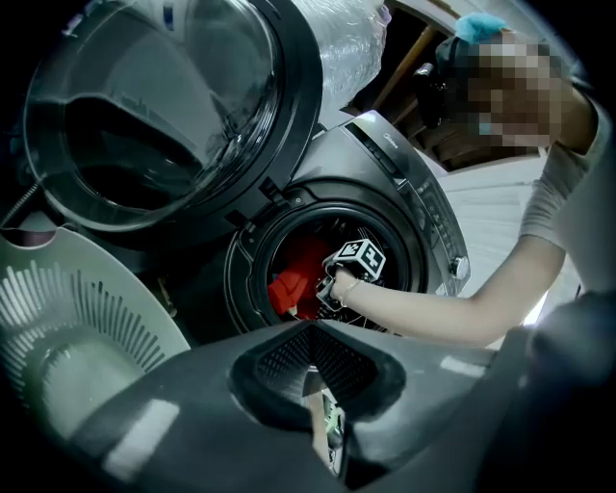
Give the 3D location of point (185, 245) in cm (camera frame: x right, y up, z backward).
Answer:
(-22.8, 0.7, -21.9)

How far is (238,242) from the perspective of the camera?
1.005 feet

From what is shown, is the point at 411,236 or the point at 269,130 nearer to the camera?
the point at 269,130

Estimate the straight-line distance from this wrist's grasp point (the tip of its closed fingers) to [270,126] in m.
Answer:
0.22

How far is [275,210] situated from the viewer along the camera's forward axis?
284 mm

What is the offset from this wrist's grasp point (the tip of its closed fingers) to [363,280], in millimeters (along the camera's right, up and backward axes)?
(101, -12, -172)

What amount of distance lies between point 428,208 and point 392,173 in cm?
11.8

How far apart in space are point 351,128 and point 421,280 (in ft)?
1.32

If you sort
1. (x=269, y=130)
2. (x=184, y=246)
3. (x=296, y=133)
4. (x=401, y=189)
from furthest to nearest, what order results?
(x=401, y=189) > (x=184, y=246) > (x=296, y=133) > (x=269, y=130)

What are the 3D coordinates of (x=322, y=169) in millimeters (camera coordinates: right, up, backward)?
(27, 163, -277)

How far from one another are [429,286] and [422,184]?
24.9 centimetres

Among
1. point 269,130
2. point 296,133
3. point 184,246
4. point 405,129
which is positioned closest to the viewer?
point 269,130

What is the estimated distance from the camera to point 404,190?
0.28 metres

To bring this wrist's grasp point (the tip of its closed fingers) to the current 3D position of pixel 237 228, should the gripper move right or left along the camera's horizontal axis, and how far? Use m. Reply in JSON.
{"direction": "left", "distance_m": 0.145}

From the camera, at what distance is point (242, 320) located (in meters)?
0.33

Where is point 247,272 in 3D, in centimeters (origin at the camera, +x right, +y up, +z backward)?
(-14.4, -5.4, -32.1)

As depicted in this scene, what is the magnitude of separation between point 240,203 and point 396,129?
0.41 m

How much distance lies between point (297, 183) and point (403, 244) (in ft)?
0.89

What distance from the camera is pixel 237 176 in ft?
0.59

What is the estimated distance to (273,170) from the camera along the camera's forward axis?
20.9 cm

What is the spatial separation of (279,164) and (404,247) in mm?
311

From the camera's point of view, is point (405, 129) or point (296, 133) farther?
point (405, 129)

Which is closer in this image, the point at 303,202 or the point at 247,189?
the point at 247,189

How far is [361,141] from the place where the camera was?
0.28m

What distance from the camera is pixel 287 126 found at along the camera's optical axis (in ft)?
0.55

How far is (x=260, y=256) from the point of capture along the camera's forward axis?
31.7cm

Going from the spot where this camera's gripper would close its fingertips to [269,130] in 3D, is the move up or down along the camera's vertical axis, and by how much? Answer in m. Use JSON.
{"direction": "up", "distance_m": 0.207}
